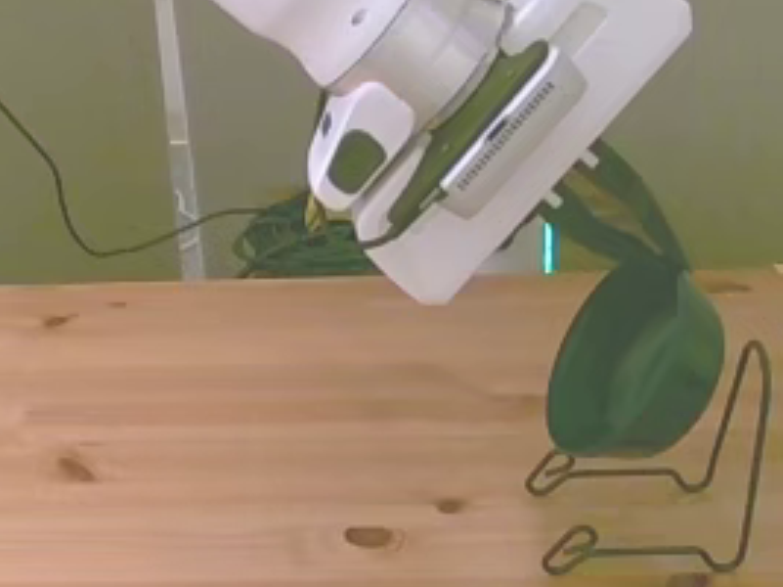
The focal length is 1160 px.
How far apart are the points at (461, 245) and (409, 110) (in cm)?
8.7
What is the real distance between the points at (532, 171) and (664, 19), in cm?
9.4
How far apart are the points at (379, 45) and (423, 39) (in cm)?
2.0
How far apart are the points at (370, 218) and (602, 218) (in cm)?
12.5
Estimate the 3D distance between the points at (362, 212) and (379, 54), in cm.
8.5
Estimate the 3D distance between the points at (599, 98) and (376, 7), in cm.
12.7
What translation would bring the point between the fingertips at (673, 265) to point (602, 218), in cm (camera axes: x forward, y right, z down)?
-2.8, -4.6, -2.2
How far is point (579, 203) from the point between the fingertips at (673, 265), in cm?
7.3
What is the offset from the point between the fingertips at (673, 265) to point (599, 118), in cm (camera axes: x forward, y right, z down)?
-6.0, -5.5, -6.8
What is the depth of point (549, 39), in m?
0.559
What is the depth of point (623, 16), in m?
0.554
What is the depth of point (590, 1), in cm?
55.2
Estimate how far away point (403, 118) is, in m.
0.548
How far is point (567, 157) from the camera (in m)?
0.585
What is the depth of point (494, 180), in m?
0.588
